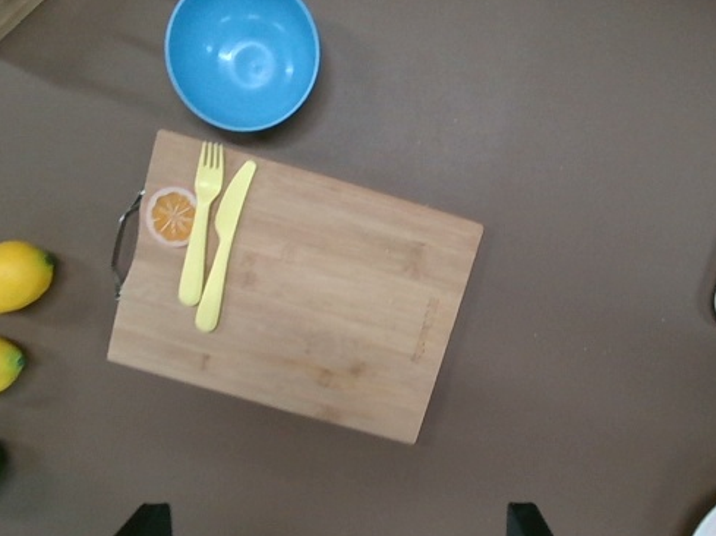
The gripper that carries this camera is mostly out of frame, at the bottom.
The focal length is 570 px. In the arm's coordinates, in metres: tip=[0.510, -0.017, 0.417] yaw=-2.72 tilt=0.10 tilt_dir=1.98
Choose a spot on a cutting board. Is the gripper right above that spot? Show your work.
Cutting board: pixel (347, 278)
Spot straight below the gripper: (366, 284)
Offset right in the image ≈ -0.018 m
Offset up in the image ≈ 0.006 m
Image right, in the arm's axes = (cos(yaw), sin(yaw)) = (cos(-2.72), sin(-2.72)) = (-0.912, -0.409)
Image up, in the arm's axes = (-sin(yaw), cos(yaw)) = (0.409, -0.912)
Move = offset right × image right + offset up × image up = -0.018 × (-0.912, -0.409) + 0.006 × (0.409, -0.912) = (0.019, 0.002) m
Target = tip + move = (0.510, -0.017) + (0.019, 0.002) = (0.529, -0.015) m
Length of the move = √(0.019² + 0.002²) = 0.019 m
Lined up (within 0.02 m)? 0.019 < 0.02, so yes
